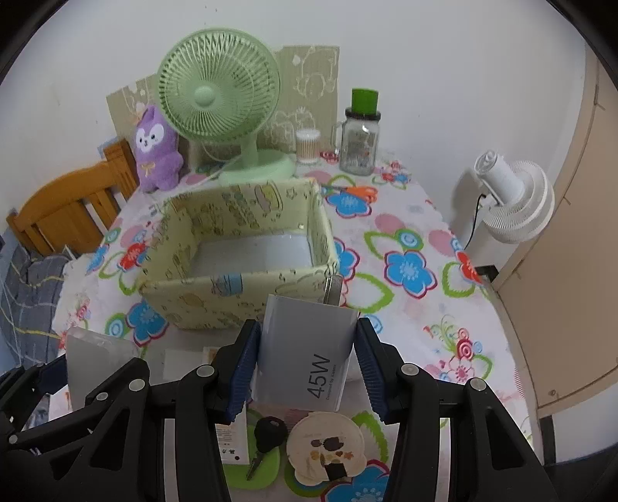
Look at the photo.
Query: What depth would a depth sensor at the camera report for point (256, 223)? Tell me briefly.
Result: Point (256, 223) is at a depth of 12.8 inches.
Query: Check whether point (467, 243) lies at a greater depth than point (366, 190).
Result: Yes.
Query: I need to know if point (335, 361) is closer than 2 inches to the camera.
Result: No.
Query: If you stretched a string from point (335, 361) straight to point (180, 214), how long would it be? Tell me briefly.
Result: The straight-line distance between point (335, 361) and point (180, 214) is 11.1 inches.
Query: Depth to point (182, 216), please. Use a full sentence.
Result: The distance between the camera and point (182, 216) comes out to 11.4 inches.
